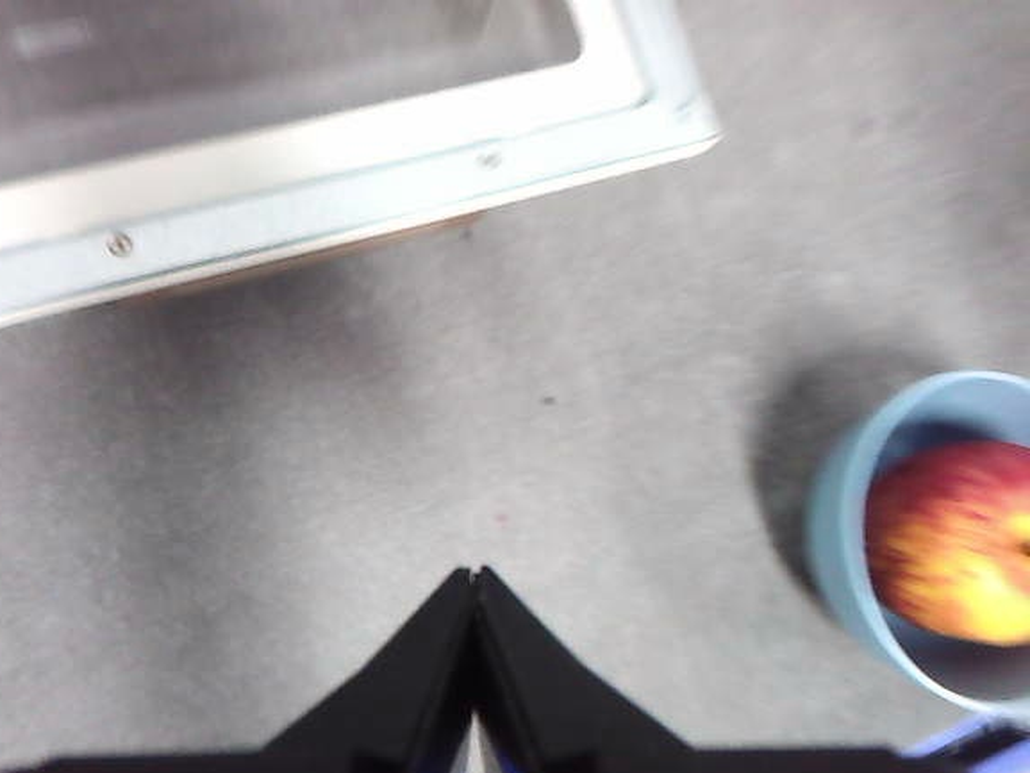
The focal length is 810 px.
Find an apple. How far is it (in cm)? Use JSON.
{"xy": [948, 513], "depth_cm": 27.1}
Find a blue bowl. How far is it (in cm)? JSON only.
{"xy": [955, 406], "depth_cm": 31.2}
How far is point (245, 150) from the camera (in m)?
0.26
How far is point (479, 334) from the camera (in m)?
0.32
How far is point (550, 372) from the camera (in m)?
0.32
